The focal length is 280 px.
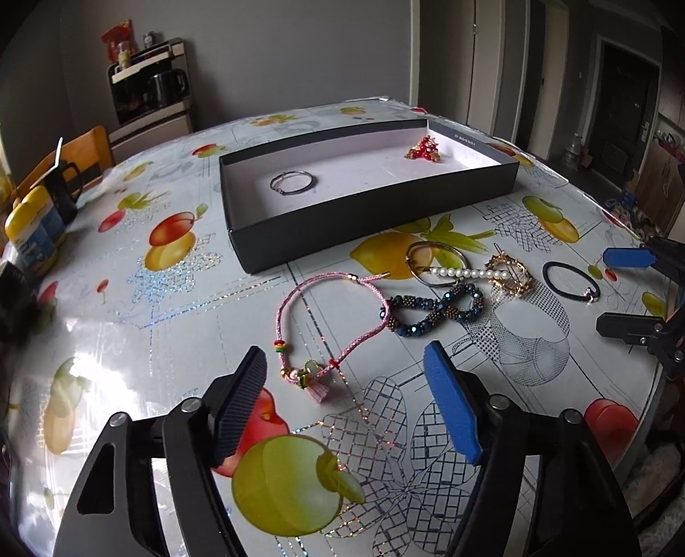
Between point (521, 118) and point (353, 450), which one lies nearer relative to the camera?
point (353, 450)

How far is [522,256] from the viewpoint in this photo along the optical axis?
19.4 centimetres

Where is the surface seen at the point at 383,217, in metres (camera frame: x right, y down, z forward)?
(0.032, -0.048, 0.211)

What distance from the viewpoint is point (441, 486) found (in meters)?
0.092

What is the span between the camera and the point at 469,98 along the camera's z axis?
1.873 m

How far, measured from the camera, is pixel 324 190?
267 mm

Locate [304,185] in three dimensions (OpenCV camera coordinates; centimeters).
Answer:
(-4.0, -9.7, 27.6)

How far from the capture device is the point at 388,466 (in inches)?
4.04

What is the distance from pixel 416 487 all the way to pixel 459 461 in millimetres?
24

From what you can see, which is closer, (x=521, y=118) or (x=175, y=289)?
(x=175, y=289)

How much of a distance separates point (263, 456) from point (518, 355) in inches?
5.86

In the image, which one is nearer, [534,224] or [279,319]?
[279,319]

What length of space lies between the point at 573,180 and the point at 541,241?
3076 mm

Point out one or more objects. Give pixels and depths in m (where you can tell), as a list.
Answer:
- red charm (425, 151): 0.315 m
- silver ring (292, 182)
- pearl clip (463, 273): 0.175 m
- box (373, 220): 0.208 m
- pink cord (317, 337)
- bangle (436, 263)

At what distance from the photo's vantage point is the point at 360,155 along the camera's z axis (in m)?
0.328

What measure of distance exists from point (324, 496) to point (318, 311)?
10.7cm

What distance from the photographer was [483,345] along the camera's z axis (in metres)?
0.143

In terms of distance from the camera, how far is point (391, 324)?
0.500 feet
